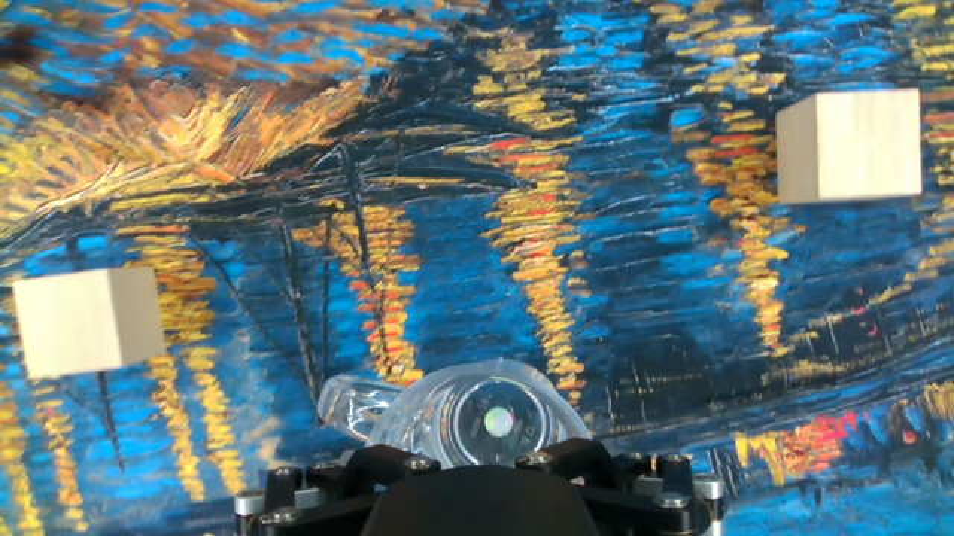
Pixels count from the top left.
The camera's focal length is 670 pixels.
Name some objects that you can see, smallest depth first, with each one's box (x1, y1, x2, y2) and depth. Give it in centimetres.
- light wooden cube: [777, 89, 921, 204]; 38.7 cm
- light wooden cube: [13, 267, 165, 378]; 40.8 cm

